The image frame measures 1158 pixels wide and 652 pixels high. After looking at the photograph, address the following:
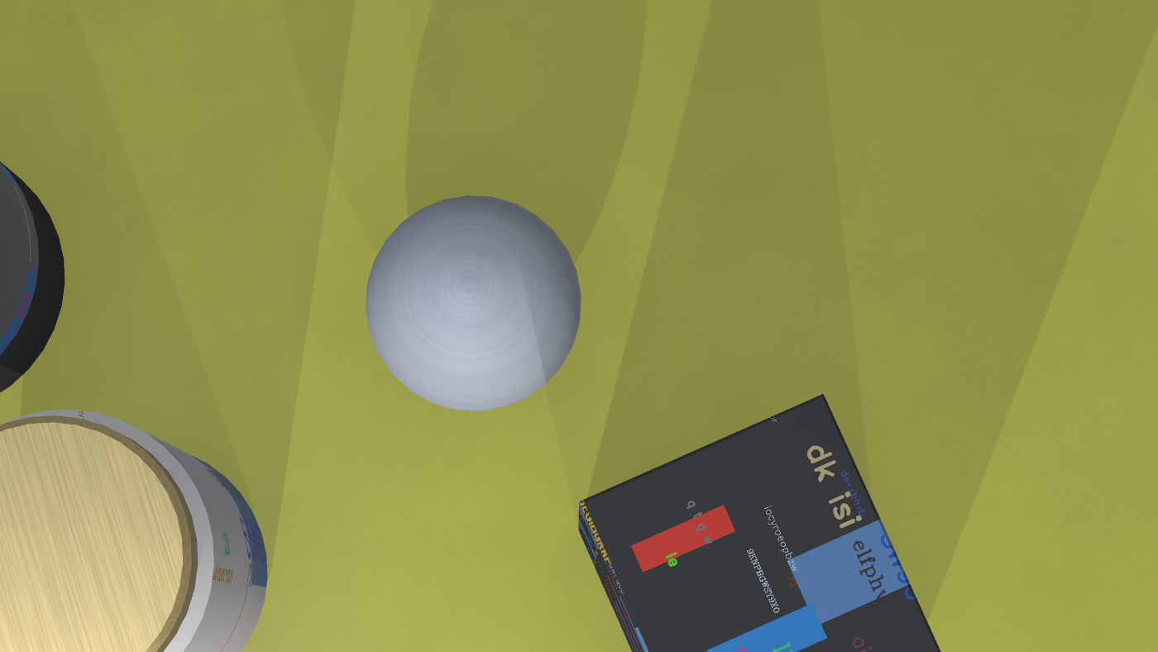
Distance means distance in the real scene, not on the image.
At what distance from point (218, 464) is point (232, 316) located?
0.048 metres

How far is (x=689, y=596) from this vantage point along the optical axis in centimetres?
63.6

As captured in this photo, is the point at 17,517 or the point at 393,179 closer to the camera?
the point at 17,517

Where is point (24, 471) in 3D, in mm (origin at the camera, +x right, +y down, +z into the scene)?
(-146, 38, 659)

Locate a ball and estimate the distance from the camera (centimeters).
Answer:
(473,303), 74.2 centimeters

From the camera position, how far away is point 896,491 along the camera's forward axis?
2.630 feet

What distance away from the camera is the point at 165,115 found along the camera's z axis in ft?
2.681

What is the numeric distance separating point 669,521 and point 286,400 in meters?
0.206

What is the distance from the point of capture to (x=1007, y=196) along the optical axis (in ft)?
2.671

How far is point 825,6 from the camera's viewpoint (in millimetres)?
822

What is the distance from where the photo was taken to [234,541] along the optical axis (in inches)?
28.38

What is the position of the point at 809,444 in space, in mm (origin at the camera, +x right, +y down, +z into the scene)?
(59, 30, 641)

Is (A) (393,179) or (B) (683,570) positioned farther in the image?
(A) (393,179)

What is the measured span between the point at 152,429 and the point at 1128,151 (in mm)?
329

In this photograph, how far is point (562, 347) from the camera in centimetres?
76.2

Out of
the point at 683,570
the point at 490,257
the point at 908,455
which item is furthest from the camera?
the point at 908,455

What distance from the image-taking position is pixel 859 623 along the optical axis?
0.635 meters
